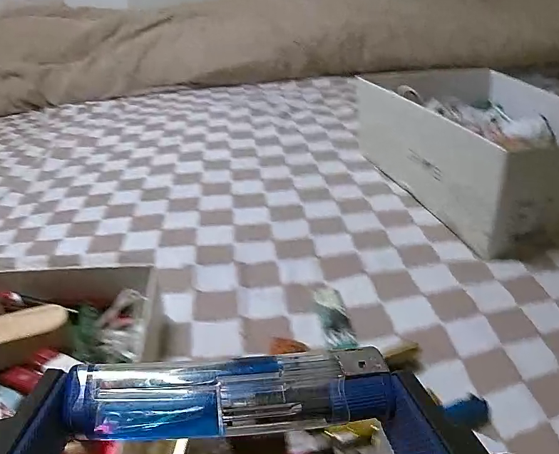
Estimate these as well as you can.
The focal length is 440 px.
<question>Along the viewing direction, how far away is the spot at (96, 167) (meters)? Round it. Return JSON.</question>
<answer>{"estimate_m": 0.64}</answer>
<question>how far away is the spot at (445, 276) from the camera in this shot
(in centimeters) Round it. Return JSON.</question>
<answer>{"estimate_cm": 38}</answer>
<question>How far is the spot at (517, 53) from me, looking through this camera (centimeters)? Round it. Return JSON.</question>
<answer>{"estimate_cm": 94}</answer>
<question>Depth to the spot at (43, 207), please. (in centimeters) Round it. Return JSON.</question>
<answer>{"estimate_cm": 54}</answer>
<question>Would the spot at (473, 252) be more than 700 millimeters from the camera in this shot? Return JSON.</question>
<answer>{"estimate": false}</answer>
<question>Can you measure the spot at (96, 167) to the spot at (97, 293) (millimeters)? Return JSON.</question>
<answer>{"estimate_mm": 369}</answer>
